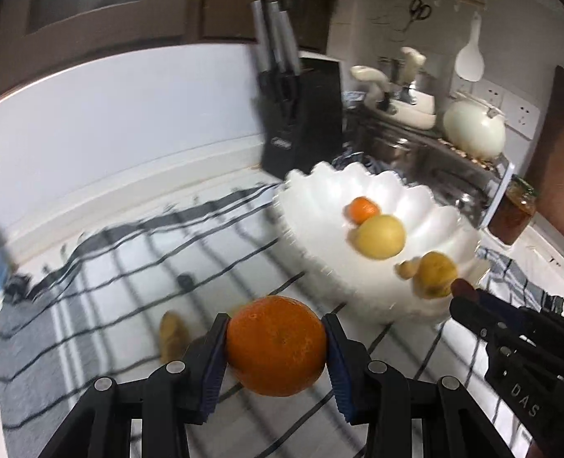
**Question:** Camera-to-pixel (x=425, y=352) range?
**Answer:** 21.3 cm

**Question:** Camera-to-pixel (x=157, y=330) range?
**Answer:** 20.9 cm

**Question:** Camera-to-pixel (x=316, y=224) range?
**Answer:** 34.7 cm

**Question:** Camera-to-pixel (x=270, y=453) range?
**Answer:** 13.5 cm

